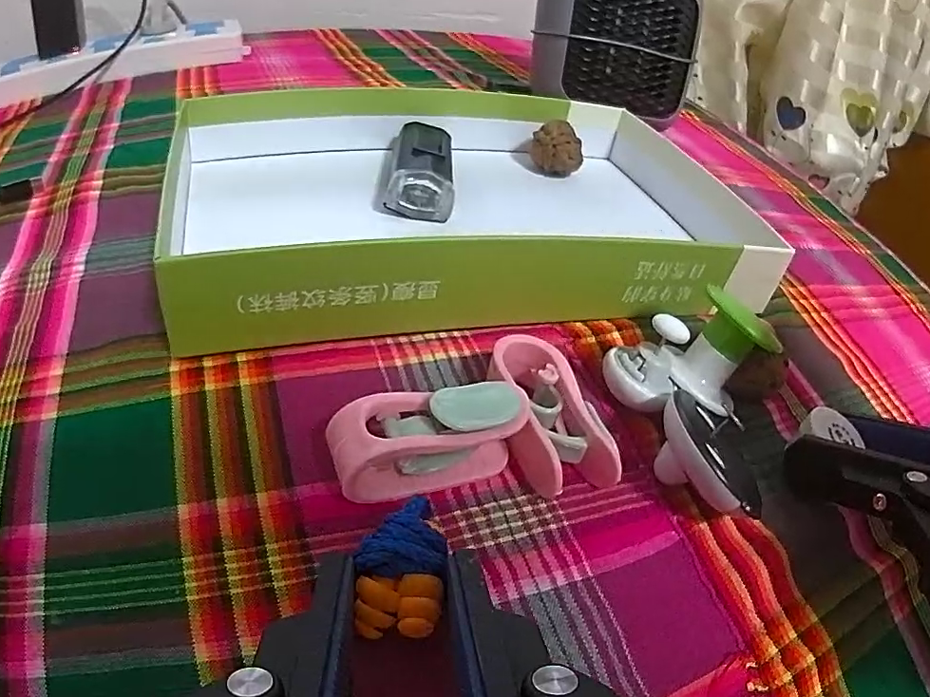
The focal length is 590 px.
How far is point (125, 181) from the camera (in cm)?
24.2
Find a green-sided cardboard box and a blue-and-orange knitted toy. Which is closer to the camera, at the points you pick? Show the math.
Green-sided cardboard box: at (579, 243), depth ≈ 17.1 cm
Blue-and-orange knitted toy: at (400, 560), depth ≈ 11.6 cm
Comparison: 11.6 < 17.1
Closer to the camera: blue-and-orange knitted toy
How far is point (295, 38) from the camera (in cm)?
45.3
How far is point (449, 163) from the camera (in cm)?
23.4
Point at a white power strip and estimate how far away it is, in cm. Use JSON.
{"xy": [15, 80], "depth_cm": 32.6}
